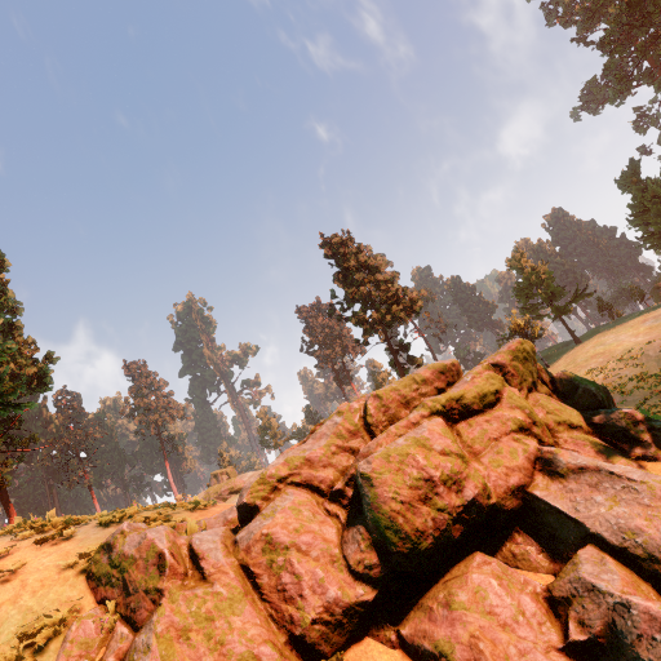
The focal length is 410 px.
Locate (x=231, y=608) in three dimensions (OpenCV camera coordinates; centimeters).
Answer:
(-136, 388, 549)

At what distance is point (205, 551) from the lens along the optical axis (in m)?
6.28

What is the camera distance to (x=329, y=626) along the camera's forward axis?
5.36 meters

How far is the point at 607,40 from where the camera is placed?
53.8m

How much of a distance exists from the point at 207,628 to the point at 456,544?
3.79 metres

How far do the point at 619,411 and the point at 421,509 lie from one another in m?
5.29

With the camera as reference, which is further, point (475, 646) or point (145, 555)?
point (145, 555)

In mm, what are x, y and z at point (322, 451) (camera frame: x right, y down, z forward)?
(-141, 2264, 7518)

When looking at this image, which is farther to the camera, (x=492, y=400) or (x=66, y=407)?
(x=66, y=407)

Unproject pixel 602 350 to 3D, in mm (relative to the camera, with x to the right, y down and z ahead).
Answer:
(24208, 1902, 36224)

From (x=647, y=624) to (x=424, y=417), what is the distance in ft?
12.7

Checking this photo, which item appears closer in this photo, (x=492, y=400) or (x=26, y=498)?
(x=492, y=400)

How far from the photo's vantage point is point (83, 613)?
6.15 metres

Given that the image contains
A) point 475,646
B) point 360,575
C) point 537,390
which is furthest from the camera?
point 537,390

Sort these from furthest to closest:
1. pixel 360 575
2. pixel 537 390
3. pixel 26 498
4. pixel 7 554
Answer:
pixel 26 498 → pixel 537 390 → pixel 7 554 → pixel 360 575

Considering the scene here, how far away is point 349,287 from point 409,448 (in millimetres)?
33269

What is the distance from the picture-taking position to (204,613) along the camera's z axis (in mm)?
5435

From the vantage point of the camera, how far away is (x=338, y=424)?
794 centimetres

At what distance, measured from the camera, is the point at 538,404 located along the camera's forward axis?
855cm

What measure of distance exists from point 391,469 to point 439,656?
2.41 metres

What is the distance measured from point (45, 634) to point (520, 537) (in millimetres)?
7426

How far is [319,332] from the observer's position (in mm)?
72202

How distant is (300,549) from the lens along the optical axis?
6.02 m
